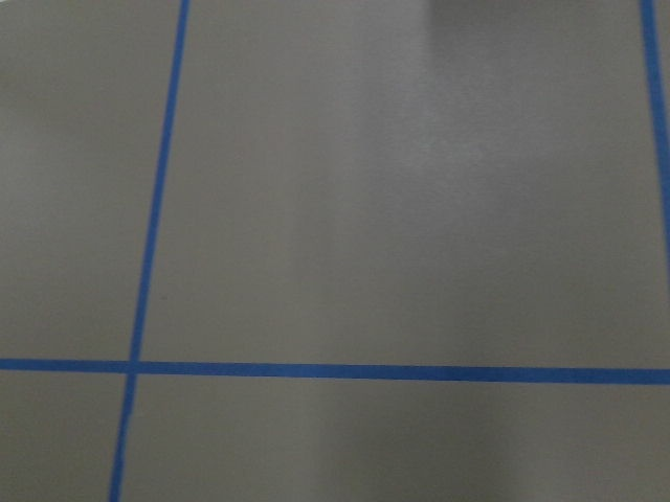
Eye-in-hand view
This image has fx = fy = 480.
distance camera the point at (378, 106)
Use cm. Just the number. 39.7
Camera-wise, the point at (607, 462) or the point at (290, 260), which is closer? point at (607, 462)
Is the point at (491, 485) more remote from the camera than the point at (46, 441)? No
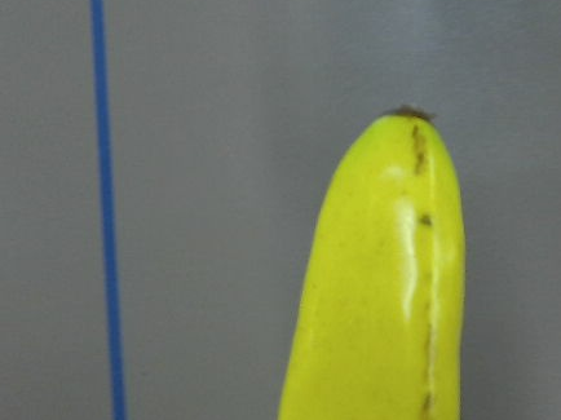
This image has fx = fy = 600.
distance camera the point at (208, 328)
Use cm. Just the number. 38.6
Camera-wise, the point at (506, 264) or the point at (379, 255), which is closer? point at (379, 255)
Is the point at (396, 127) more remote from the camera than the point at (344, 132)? No
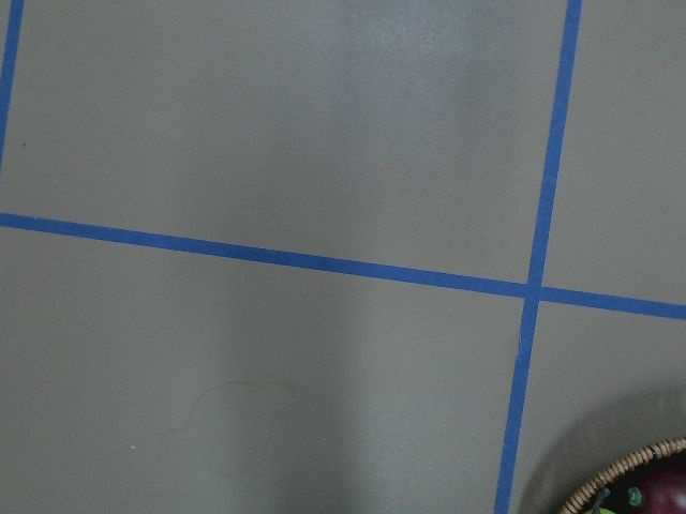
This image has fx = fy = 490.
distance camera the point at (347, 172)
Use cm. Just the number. 35.0
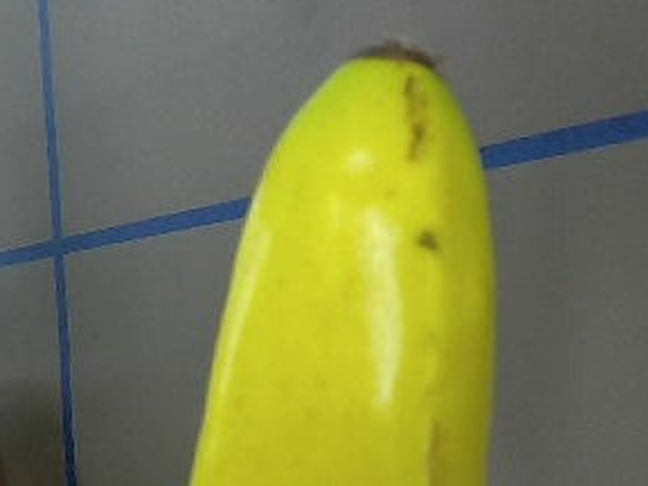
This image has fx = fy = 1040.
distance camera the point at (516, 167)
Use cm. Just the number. 42.5
